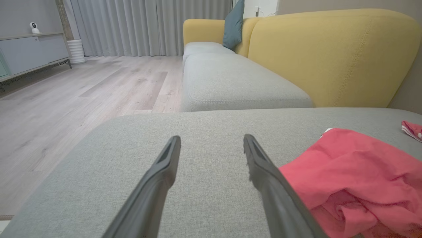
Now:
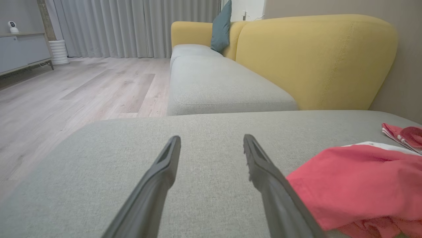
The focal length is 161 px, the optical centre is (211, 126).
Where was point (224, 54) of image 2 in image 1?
[236, 51]
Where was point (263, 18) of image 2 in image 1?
[277, 13]
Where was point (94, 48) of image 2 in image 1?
[109, 47]
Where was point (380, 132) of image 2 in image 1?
[399, 130]
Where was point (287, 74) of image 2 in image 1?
[302, 71]
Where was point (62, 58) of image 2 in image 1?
[79, 57]
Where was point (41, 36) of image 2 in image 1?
[59, 36]
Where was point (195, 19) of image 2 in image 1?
[207, 16]
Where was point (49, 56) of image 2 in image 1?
[68, 55]
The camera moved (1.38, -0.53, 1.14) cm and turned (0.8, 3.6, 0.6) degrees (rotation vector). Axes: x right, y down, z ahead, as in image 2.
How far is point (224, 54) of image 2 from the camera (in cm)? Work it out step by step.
Match in image 1: (236, 51)
Lens distortion: small
Without the rotation = (236, 51) rotated by (-0.8, -3.6, -0.6) degrees = (225, 54)
Shift in x = 225 - 224 = 1 px, too small to triangulate
Estimated depth: about 184.3 cm
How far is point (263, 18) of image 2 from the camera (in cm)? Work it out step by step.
Match in image 1: (277, 13)
Lens distortion: small
Without the rotation = (277, 13) rotated by (-0.8, -3.6, -0.6) degrees = (264, 18)
Shift in x = 264 - 263 = 1 px, too small to triangulate
Estimated depth: about 163.8 cm
